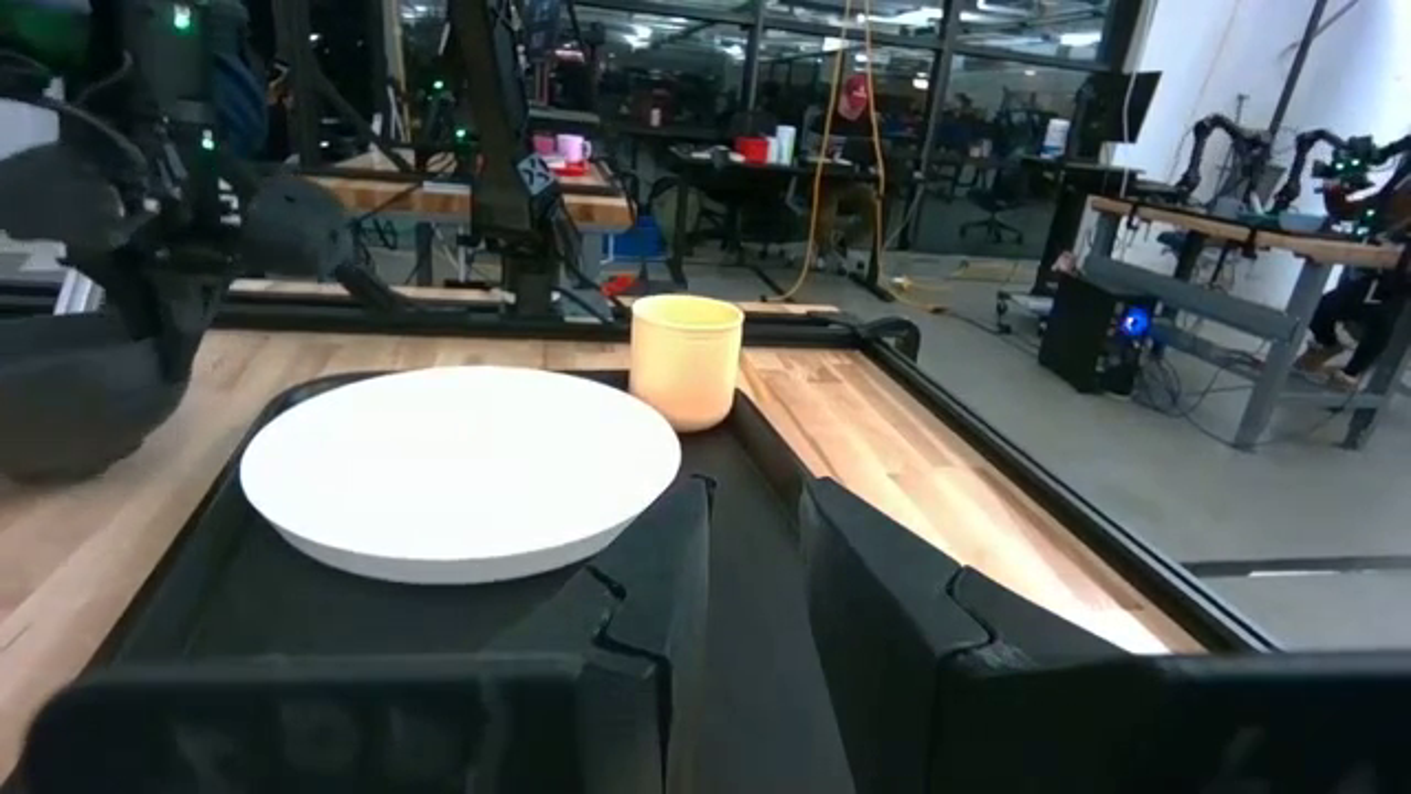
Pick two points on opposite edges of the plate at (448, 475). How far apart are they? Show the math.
Physical size: about 24.4 cm
Opposite edges: (241, 475), (675, 475)
Size in the image = 675 - 241 = 434 px
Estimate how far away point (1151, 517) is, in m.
2.040
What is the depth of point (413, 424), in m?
0.503
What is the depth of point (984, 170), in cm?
429.1
